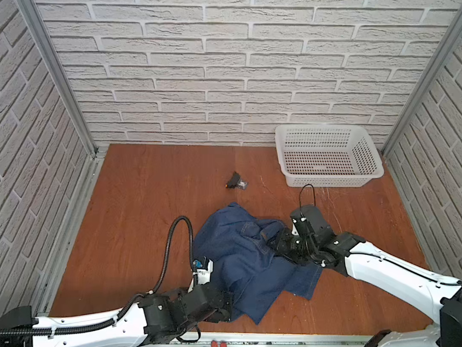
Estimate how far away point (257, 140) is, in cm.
125.6
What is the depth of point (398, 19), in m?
0.897
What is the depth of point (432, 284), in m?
0.482
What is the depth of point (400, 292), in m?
0.529
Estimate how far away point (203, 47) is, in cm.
96.5
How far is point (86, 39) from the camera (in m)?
0.932
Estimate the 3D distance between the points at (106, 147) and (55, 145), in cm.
25.3
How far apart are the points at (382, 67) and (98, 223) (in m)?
1.077
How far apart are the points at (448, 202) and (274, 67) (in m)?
0.683
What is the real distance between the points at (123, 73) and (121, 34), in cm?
13.0
